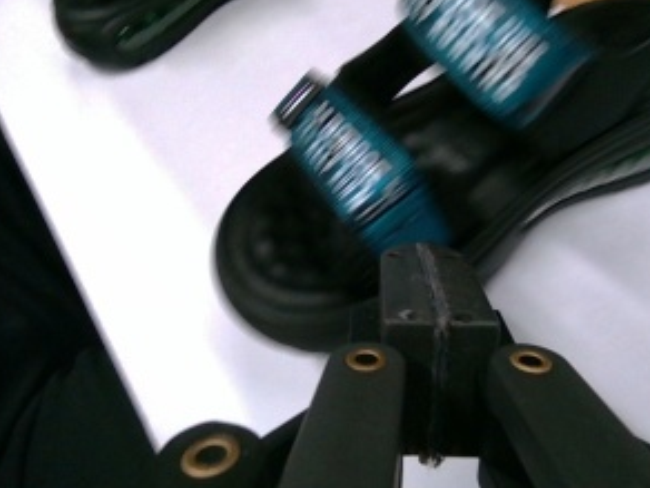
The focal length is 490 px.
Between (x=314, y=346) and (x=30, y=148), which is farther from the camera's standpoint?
(x=30, y=148)

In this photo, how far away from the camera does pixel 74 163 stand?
0.26m

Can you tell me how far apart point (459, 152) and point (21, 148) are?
245mm

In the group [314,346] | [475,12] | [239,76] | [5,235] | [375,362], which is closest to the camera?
[375,362]

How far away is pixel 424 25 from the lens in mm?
133

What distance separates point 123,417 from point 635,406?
0.25 m

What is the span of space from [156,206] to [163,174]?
1.9cm

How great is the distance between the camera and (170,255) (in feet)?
0.68

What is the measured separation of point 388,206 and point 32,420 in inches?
10.65

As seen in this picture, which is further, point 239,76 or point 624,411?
point 239,76

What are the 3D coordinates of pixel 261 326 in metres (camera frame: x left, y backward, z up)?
(0.020, -0.160, -0.027)

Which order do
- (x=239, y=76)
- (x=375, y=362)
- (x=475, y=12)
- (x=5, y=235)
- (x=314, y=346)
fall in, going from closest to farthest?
(x=375, y=362) → (x=475, y=12) → (x=314, y=346) → (x=239, y=76) → (x=5, y=235)

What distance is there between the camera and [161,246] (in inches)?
8.32

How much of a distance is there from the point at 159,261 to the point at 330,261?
8.8cm

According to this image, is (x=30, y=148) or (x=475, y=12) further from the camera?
(x=30, y=148)

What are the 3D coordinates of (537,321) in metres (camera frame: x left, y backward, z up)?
(-0.069, -0.150, -0.025)

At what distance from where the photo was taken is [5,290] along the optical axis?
1.225 ft

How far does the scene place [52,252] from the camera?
0.39m

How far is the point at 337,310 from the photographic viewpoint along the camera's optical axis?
0.14m

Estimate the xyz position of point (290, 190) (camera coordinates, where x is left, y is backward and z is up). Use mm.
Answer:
(12, -174, 19)

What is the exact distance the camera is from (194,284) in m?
0.20

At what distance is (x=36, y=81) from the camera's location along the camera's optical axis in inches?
12.28

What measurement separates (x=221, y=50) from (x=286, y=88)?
6.0cm
